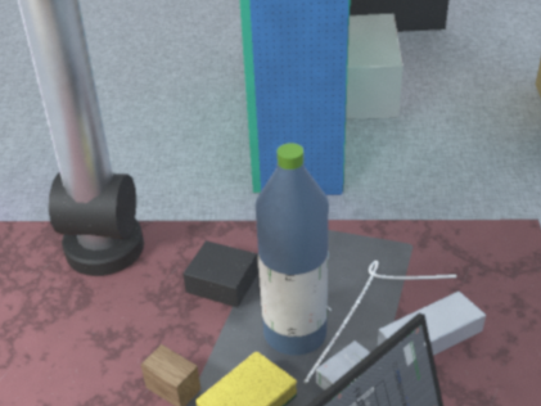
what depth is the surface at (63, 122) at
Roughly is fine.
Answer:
Its depth is about 101 centimeters.
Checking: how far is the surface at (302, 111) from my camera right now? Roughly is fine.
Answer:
211 centimeters.
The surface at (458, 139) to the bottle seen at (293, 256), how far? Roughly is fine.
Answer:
My estimate is 170 centimeters.
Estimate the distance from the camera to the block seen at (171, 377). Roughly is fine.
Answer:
Approximately 94 centimeters.
